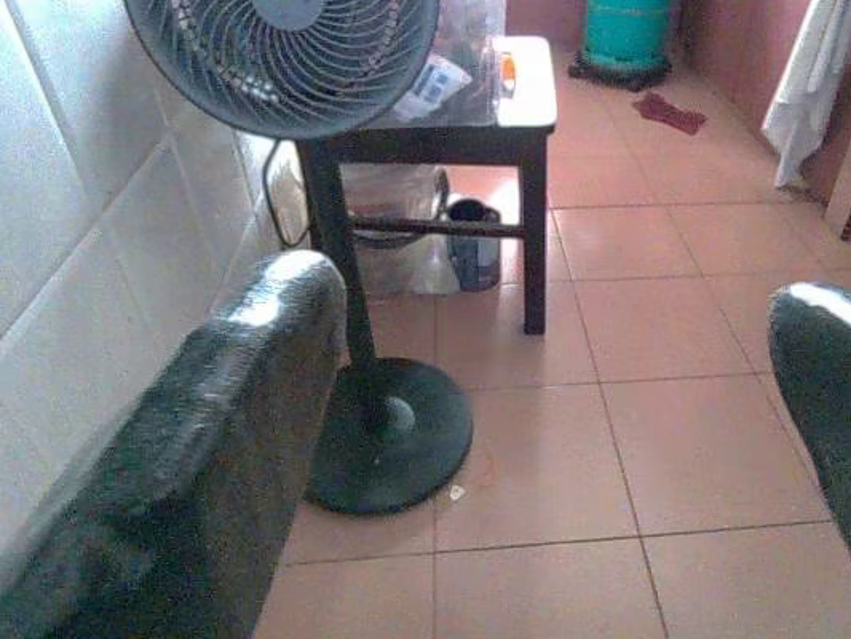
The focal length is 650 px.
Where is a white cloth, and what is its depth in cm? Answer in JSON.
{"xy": [795, 120], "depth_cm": 148.0}
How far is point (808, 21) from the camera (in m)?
1.342
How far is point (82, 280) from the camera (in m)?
0.557
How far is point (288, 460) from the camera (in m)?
0.080
